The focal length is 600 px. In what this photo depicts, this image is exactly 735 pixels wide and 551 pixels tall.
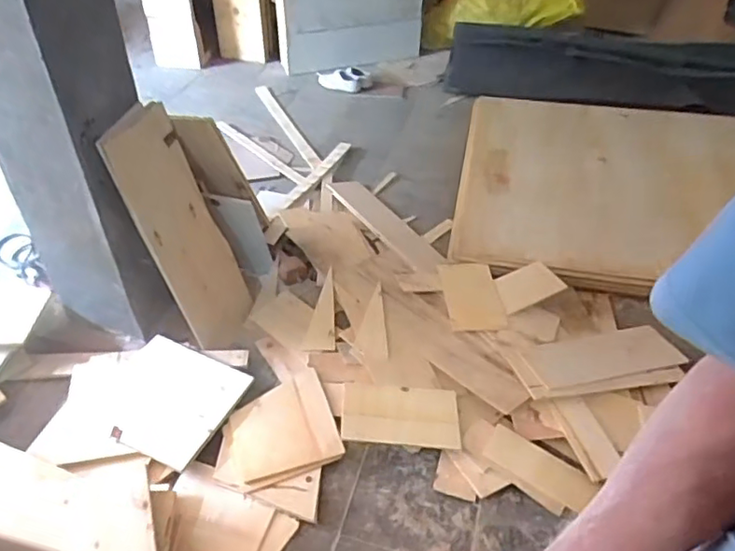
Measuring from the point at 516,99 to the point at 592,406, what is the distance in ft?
5.544

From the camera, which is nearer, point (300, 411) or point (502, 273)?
point (300, 411)

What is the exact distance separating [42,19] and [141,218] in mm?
511

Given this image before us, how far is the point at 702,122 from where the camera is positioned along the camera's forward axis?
2.488 meters

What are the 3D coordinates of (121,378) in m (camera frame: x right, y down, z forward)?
(-0.694, 0.292, 1.673)

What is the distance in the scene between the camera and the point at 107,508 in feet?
4.205

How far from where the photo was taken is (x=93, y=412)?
157.7 cm

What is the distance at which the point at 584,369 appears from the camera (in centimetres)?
166.4

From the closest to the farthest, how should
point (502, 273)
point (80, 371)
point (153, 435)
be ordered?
point (153, 435) → point (80, 371) → point (502, 273)

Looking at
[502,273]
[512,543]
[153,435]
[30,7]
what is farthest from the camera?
[502,273]

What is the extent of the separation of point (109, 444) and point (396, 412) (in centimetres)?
73.4

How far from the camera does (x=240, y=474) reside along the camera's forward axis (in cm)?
144.9

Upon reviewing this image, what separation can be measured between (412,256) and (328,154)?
78.1cm

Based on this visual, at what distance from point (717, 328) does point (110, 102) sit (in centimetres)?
141.8

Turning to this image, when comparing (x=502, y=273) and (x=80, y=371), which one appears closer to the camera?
(x=80, y=371)

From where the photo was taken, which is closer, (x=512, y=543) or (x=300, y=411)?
(x=512, y=543)

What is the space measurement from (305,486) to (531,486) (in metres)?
0.544

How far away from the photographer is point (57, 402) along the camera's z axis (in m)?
1.668

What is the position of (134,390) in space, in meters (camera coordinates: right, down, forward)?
(-0.644, 0.318, 1.635)

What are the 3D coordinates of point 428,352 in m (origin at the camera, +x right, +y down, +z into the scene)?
(0.167, 0.213, 1.665)

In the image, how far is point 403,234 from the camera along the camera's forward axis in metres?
2.182

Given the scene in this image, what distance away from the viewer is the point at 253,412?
154.1cm

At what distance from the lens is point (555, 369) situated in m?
1.659
